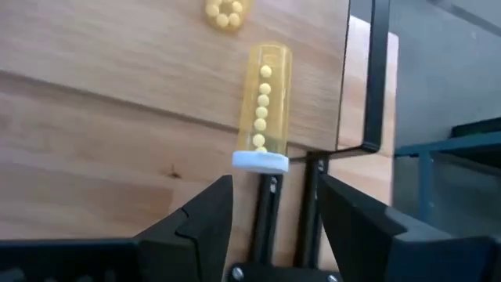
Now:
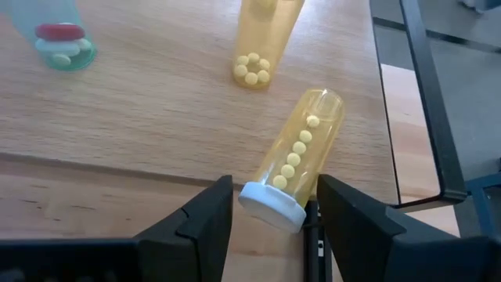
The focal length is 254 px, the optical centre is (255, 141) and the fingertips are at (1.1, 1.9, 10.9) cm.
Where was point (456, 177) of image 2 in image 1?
[375, 132]
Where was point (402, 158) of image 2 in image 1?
[348, 112]
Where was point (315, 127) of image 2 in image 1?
[268, 76]
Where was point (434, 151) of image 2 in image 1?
[366, 111]
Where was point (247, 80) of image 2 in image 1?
[218, 21]
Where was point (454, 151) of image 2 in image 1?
[381, 113]
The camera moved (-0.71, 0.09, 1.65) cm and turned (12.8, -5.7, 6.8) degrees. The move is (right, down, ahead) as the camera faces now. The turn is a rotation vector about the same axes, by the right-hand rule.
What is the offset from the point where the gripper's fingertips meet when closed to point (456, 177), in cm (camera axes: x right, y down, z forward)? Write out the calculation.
In image 1: (375, 132)
Lens distortion: small
Corrected for the turn = (375, 132) rotated by (-12.8, 5.7, -6.8) degrees = (411, 173)
Parallax in x = 411 - 456 = -45 px
Pixels from centre = 411 - 255 = 156 px
Depth = (focal length * move right - pixels from centre * move ahead) / parallax = (254 * (-0.71) - 156 * 1.65) / (-45) = (-180.34 - 257.4) / (-45) = -437.74 / (-45) = 9.7 cm
Right of the camera = (x - centre x) * depth / focal length = (456 - 255) * 9.7 / 254 = 7.7 cm
Down from the camera = (y - centre y) * depth / focal length = (177 - 141) * 9.7 / 254 = 1.4 cm
Offset = (right, down, depth) - fingertips = (7.7, 1.4, 9.7) - (1.1, 1.9, 10.9) = (6.6, -0.5, -1.2) cm
Between the fingers? no
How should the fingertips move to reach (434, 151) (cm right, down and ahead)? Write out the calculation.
In image 1: (366, 111)
Lens distortion: small
Corrected for the turn = (366, 111) rotated by (-12.8, 5.7, -6.8) degrees = (395, 153)
Parallax in x = 395 - 434 = -39 px
Pixels from centre = 395 - 255 = 140 px
Depth = (focal length * move right - pixels from centre * move ahead) / parallax = (254 * (-0.71) - 140 * 1.65) / (-39) = (-180.34 - 231) / (-39) = -411.34 / (-39) = 10.5 cm
Right of the camera = (x - centre x) * depth / focal length = (434 - 255) * 10.5 / 254 = 7.4 cm
Down from the camera = (y - centre y) * depth / focal length = (151 - 141) * 10.5 / 254 = 0.4 cm
Offset = (right, down, depth) - fingertips = (7.4, 0.4, 10.5) - (1.1, 1.9, 10.9) = (6.3, -1.5, -0.4) cm
Between the fingers? no
